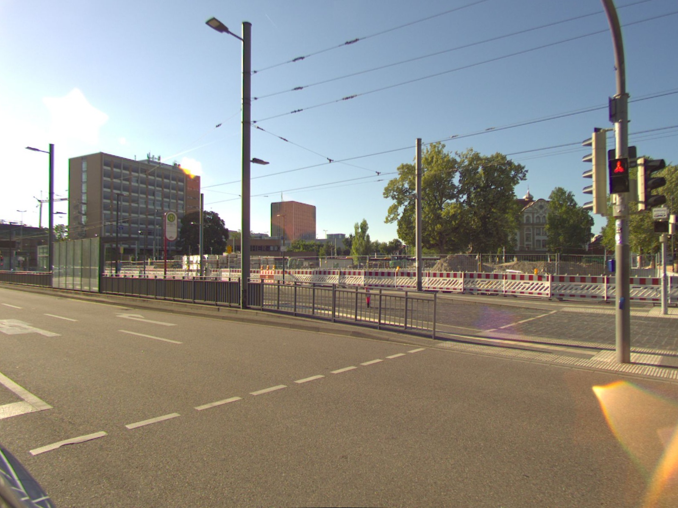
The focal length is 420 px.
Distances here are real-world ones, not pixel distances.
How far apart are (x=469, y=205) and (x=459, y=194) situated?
5407 mm

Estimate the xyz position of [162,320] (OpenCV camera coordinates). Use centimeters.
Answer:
(-565, 208, 1359)

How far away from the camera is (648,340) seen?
31.1 ft

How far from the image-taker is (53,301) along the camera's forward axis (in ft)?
75.1

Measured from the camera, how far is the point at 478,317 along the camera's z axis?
1445 centimetres

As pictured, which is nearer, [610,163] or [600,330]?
[610,163]

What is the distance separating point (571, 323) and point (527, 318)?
1.37 metres

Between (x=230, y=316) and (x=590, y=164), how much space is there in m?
10.3

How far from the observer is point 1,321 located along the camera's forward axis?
534 inches

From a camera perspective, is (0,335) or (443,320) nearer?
(0,335)

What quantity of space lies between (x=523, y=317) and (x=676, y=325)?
161 inches

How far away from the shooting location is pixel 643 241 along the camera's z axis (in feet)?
206

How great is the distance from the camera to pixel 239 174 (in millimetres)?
13024

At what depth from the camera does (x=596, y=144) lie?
7033mm

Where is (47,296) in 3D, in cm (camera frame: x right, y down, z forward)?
(-1707, 244, 2485)

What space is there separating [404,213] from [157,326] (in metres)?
59.7

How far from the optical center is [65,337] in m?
9.97

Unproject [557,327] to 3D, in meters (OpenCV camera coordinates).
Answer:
(6.01, 1.97, 11.59)

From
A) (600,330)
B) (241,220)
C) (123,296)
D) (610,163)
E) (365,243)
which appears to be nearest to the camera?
(610,163)

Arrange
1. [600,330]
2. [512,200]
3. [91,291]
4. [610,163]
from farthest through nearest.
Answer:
1. [512,200]
2. [91,291]
3. [600,330]
4. [610,163]

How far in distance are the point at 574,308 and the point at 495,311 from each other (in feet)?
9.67

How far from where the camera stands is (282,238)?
2762 centimetres

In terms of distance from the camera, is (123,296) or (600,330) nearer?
(600,330)
